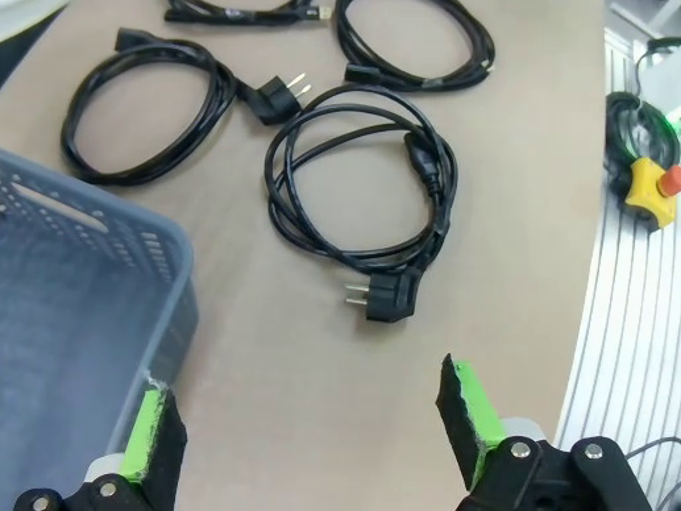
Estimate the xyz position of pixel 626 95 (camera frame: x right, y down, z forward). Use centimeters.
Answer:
(45.3, -25.3, 63.4)

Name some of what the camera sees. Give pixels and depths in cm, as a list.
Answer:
- emergency-stop button (650, 183): 57.1 cm

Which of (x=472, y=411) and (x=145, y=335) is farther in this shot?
(x=145, y=335)

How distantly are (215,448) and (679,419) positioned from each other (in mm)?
611

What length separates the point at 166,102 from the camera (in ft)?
1.301

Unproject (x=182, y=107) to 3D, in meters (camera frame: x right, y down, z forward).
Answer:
(-0.139, -0.134, 0.397)

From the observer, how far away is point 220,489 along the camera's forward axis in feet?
0.973

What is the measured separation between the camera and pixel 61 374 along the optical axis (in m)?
0.303

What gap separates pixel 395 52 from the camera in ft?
1.527

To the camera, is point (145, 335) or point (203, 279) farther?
point (203, 279)

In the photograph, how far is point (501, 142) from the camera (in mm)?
449

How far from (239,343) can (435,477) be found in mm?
177

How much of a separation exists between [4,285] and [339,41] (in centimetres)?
38.2

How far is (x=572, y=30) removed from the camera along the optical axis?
55.9 cm

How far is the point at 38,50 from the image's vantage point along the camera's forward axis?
0.392m

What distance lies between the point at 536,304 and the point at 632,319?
0.287 meters

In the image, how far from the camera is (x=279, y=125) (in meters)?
0.407

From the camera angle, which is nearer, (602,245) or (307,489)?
(307,489)
